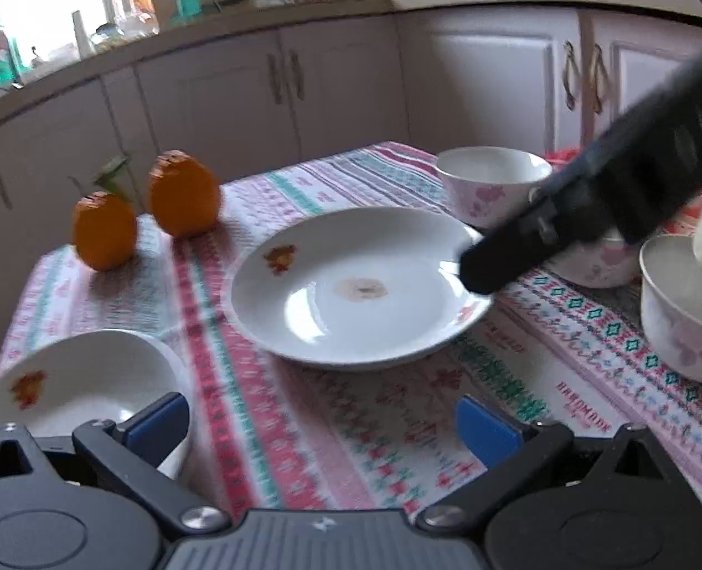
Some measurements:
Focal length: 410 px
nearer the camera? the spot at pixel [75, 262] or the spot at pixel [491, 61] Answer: the spot at pixel [75, 262]
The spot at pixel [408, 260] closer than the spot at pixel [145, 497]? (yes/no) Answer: no
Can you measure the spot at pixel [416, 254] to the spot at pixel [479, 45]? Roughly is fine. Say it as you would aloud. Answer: eight hundred millimetres
